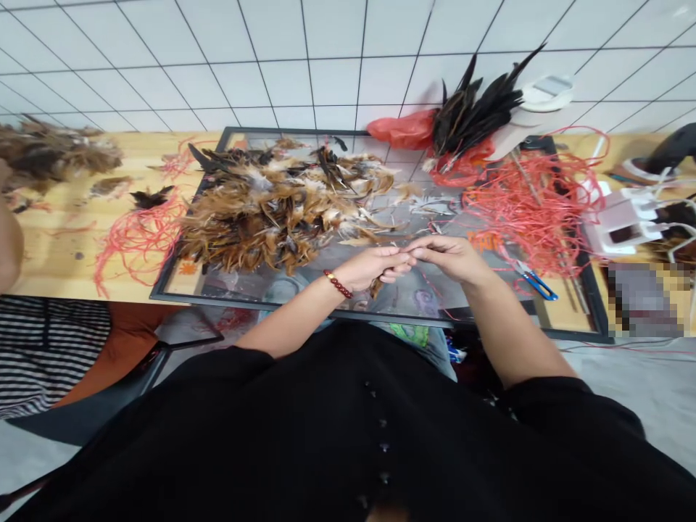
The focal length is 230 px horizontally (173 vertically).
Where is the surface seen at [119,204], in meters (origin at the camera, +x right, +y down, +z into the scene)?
(-0.550, -0.180, 0.496)

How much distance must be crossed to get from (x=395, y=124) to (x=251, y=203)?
39.5cm

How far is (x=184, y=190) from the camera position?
1.626 feet

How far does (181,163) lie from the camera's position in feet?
1.729

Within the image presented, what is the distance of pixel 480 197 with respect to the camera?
0.520 metres

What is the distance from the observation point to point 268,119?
0.551 metres

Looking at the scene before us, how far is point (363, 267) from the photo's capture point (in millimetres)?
311

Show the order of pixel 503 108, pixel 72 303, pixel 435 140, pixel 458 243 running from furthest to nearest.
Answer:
pixel 72 303
pixel 435 140
pixel 503 108
pixel 458 243

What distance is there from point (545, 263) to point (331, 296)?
419 millimetres

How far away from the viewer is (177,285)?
0.421 m

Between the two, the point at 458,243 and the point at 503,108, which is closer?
the point at 458,243

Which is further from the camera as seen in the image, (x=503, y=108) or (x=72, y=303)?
(x=72, y=303)

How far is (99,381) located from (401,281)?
2.990 feet

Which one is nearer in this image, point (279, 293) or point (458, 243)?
point (458, 243)

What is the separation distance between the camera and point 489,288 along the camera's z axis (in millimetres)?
331

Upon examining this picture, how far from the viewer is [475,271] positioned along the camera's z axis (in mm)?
330

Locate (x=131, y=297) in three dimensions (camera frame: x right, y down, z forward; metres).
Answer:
(-0.426, 0.096, 0.405)

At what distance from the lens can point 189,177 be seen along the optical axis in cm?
51.6

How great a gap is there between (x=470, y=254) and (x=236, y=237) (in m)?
0.379

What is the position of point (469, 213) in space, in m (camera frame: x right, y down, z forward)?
(0.246, -0.130, 0.506)

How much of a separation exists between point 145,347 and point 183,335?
59.4 cm

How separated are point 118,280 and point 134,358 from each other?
452 millimetres

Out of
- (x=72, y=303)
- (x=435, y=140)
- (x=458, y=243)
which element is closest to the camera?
(x=458, y=243)
